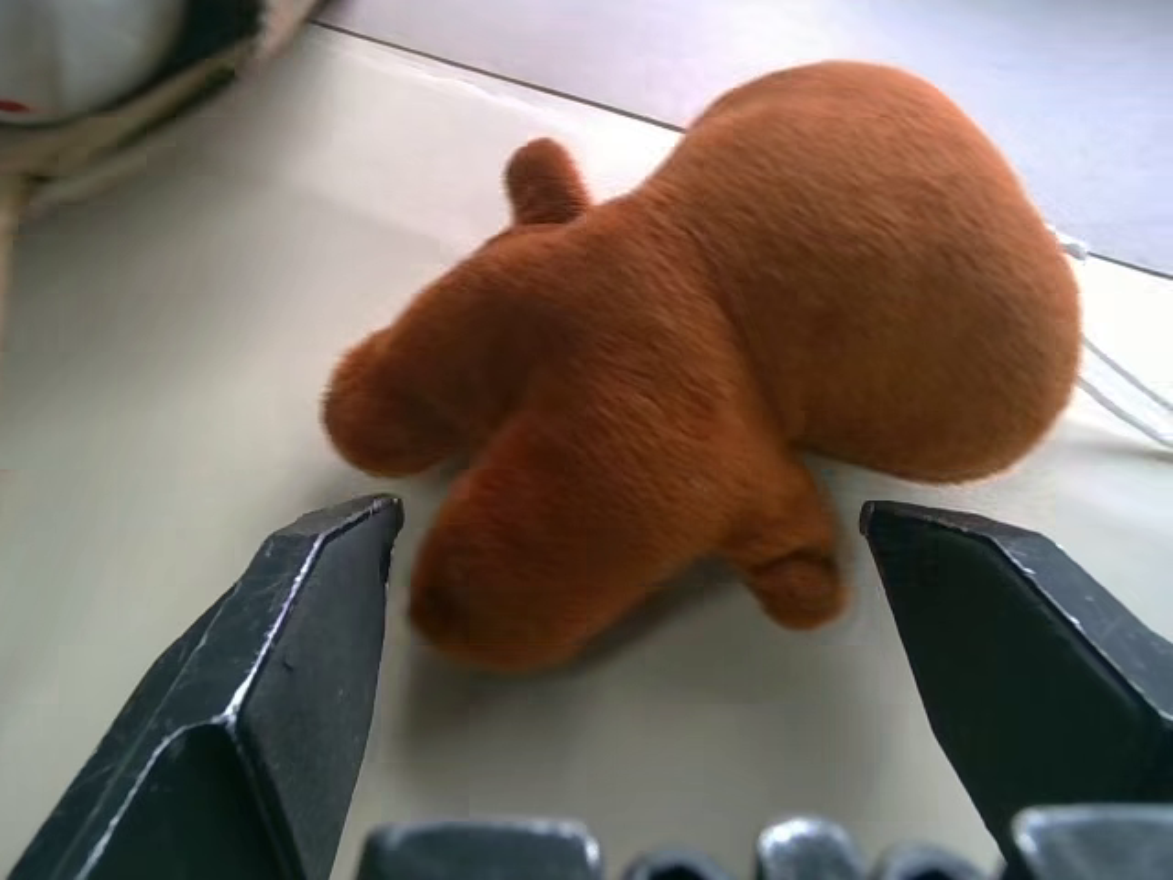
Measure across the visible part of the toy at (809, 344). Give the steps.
Real span: about 10.2 cm
Edge pixels: (365, 470), (1072, 271)
Span in the image = sqrt((1072 - 365)^2 + (470 - 271)^2) = 734 px
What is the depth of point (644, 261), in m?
0.091
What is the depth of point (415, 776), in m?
0.102
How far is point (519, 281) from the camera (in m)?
0.094
